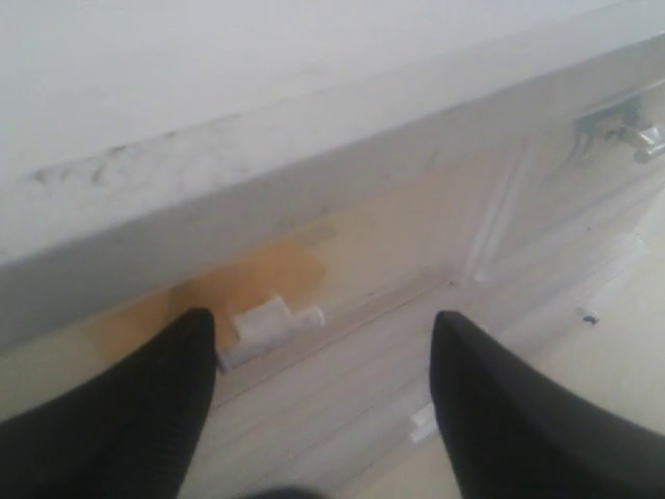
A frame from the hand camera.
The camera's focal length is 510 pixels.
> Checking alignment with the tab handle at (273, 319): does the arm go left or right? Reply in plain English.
Compared with the jaws, the tab handle at (273, 319) is off to the left.
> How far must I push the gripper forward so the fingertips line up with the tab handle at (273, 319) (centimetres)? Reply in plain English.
The approach depth from the fingertips to the tab handle at (273, 319) is about 1.7 centimeters.
